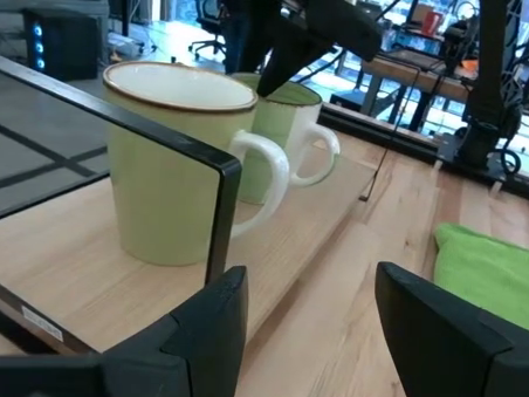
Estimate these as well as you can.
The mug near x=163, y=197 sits six inches from the gripper's fingertips.
